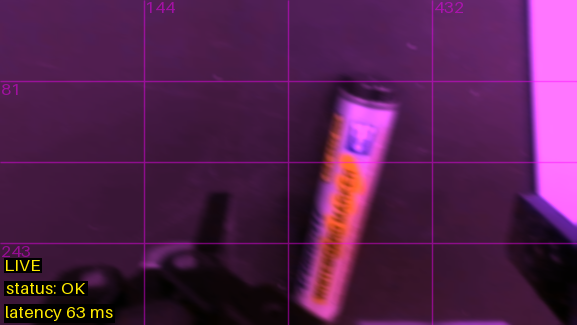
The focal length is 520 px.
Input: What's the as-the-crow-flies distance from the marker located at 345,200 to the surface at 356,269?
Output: Approximately 48 mm.
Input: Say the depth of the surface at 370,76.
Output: Approximately 172 mm.
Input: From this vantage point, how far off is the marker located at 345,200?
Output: Approximately 171 mm.
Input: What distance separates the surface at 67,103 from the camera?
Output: Approximately 170 mm.
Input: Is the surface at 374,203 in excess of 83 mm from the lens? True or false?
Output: True.
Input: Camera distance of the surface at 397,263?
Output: Approximately 208 mm.
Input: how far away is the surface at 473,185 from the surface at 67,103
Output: Approximately 148 mm.
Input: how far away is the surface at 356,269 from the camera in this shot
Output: Approximately 208 mm.
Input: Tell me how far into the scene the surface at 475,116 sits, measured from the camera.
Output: Approximately 185 mm.
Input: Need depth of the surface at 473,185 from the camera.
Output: Approximately 196 mm.
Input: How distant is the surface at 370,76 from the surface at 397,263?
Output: Approximately 79 mm.
